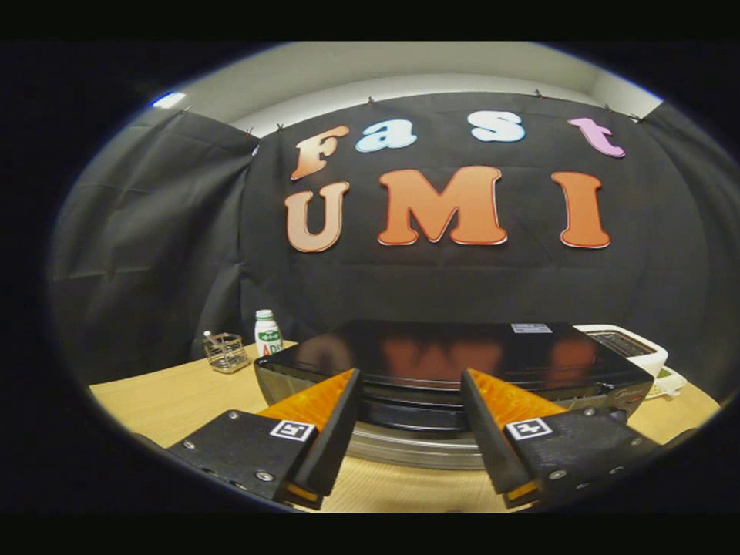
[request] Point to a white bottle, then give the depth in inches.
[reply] (x=267, y=333), 23.2 inches
